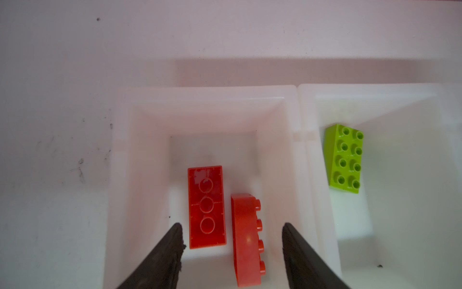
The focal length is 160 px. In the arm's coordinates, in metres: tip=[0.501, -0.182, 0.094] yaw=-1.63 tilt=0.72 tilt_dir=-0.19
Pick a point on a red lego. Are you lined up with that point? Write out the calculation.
Red lego: pixel (207, 230)
Going straight down, the gripper lands at: (224, 217)
Offset right in the picture ≈ -0.014 m
Offset up in the picture ≈ -0.010 m
Picture right, in the arm's axes = (cos(yaw), sin(yaw)) = (cos(-1.63), sin(-1.63)) = (-0.059, -0.998)
Picture up, in the arm's axes = (-sin(yaw), cos(yaw)) = (0.998, -0.059)
Move = offset right × picture right + offset up × picture up = -0.014 × (-0.059, -0.998) + (-0.010) × (0.998, -0.059) = (-0.009, 0.015) m
Target = tip + move = (0.501, -0.182) + (-0.009, 0.015) = (0.492, -0.167) m
Distance to move = √((-0.009)² + 0.015²) = 0.017 m
Lined up (within 0.02 m)? 0.017 < 0.02, so yes
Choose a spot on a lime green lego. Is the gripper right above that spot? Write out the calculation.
Lime green lego: pixel (342, 137)
Going straight down, the gripper lands at: (224, 217)
Offset right in the picture ≈ 0.126 m
Offset up in the picture ≈ 0.071 m
Picture right, in the arm's axes = (cos(yaw), sin(yaw)) = (cos(-1.63), sin(-1.63)) = (-0.059, -0.998)
Picture up, in the arm's axes = (-sin(yaw), cos(yaw)) = (0.998, -0.059)
Move = offset right × picture right + offset up × picture up = 0.126 × (-0.059, -0.998) + 0.071 × (0.998, -0.059) = (0.063, -0.130) m
Target = tip + move = (0.501, -0.182) + (0.063, -0.130) = (0.564, -0.312) m
Distance to move = √(0.063² + (-0.130)²) = 0.144 m
Lined up (within 0.02 m)? 0.144 ≥ 0.02, so no
